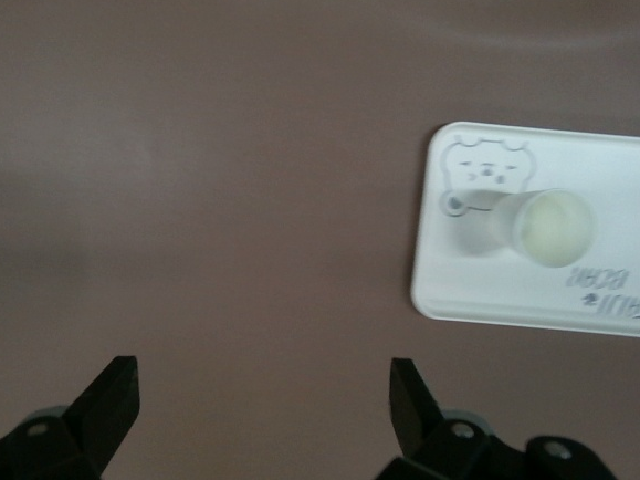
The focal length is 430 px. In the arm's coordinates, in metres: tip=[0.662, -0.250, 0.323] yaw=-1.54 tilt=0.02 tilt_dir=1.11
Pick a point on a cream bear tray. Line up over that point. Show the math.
Cream bear tray: pixel (470, 278)
Spot straight below the gripper: (287, 251)
Error right in the image: about 0.208 m
Error up in the image: about -0.034 m
Image right, in the arm's axes = (cos(yaw), sin(yaw)) = (cos(-1.54), sin(-1.54)) = (0.031, -1.000)
Image up, in the arm's axes = (-sin(yaw), cos(yaw)) = (1.000, 0.031)
Move = error right * image right + error up * image up = 0.208 * (0.031, -1.000) + (-0.034) * (1.000, 0.031) = (-0.028, -0.209) m
Target = tip + move = (0.662, -0.250) + (-0.028, -0.209) = (0.634, -0.459) m
Distance to move = sqrt((-0.028)^2 + (-0.209)^2) = 0.211 m
Already lined up (within 0.02 m)? 0.211 >= 0.02, so no
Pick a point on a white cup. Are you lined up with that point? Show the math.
White cup: pixel (548, 226)
Spot straight below the gripper: (287, 251)
Error right in the image: about 0.279 m
Error up in the image: about 0.026 m
Image right, in the arm's axes = (cos(yaw), sin(yaw)) = (cos(-1.54), sin(-1.54)) = (0.031, -1.000)
Image up, in the arm's axes = (-sin(yaw), cos(yaw)) = (1.000, 0.031)
Move = error right * image right + error up * image up = 0.279 * (0.031, -1.000) + 0.026 * (1.000, 0.031) = (0.035, -0.278) m
Target = tip + move = (0.662, -0.250) + (0.035, -0.278) = (0.697, -0.528) m
Distance to move = sqrt(0.035^2 + (-0.278)^2) = 0.280 m
Lined up (within 0.02 m)? 0.280 >= 0.02, so no
